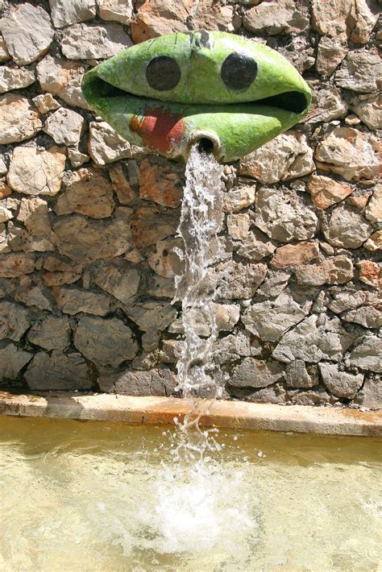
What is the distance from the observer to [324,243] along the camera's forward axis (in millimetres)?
2699

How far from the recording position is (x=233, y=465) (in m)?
2.16

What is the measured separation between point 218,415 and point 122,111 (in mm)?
1298

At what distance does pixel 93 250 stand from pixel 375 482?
1.56 metres

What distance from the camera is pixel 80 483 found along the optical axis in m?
1.97

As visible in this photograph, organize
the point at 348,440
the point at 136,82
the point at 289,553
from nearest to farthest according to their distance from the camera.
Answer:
the point at 289,553
the point at 136,82
the point at 348,440

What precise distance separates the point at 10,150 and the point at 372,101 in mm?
1687

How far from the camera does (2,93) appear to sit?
104 inches

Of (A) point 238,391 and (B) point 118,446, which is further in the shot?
(A) point 238,391

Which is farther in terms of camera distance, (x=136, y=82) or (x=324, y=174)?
(x=324, y=174)

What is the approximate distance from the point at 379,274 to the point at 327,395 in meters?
0.62

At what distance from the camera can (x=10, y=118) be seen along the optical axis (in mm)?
2639

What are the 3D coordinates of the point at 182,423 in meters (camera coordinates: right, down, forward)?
(-0.04, 0.59, 2.46)

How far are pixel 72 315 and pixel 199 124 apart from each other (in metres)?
1.23

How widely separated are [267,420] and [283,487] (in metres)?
0.50

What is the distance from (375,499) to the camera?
1.93 metres

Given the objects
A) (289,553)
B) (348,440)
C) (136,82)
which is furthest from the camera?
(348,440)

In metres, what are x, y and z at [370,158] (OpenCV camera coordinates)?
(0.82, -0.59, 2.64)

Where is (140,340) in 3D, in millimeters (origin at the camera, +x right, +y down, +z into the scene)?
(-241, 260, 2750)

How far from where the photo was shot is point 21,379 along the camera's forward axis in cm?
276

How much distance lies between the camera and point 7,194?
2703mm

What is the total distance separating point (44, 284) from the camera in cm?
275

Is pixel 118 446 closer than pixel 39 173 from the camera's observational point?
Yes
